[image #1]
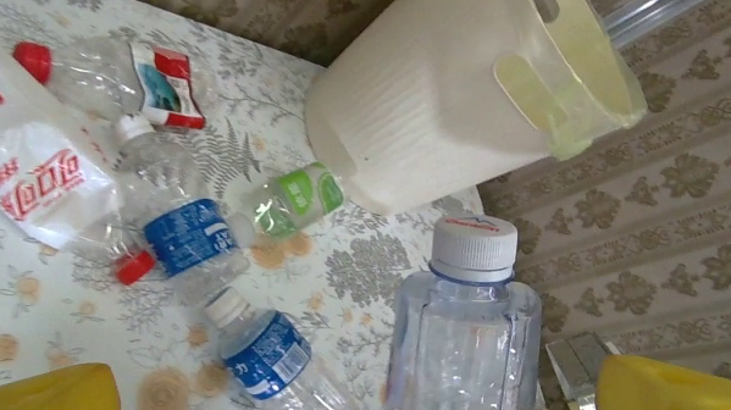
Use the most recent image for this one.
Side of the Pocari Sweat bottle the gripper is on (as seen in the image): right
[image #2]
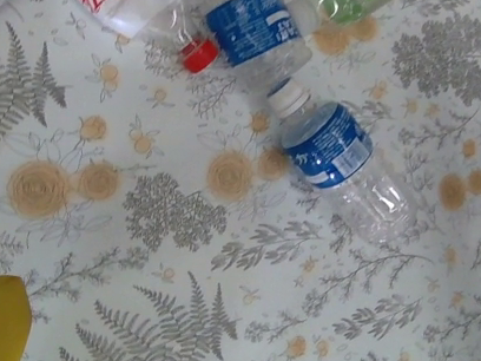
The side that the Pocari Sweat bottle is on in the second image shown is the right.
